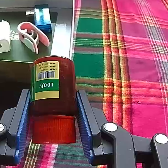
> Is the camera more than 4.6 cm away from the red bottle at (54, 85)? Return JSON.
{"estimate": true}
> How far into the scene is the spot at (59, 159), counting from the camera (centimetres)? Return JSON.
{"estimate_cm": 13.9}
> How far is the spot at (124, 142) from me, looking through this camera (centimetres)? Return JSON.
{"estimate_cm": 7.5}
> Estimate the distance between the camera and the spot at (89, 77). [centimetres] Return JSON.
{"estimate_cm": 18.9}
> Checking: how far is the spot at (20, 75) from my camera right now (centimetres)? Return JSON.
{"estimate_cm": 16.4}
> how much behind the spot at (82, 86) is the spot at (57, 29)
[centimetres] Return JSON.
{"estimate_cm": 4.4}
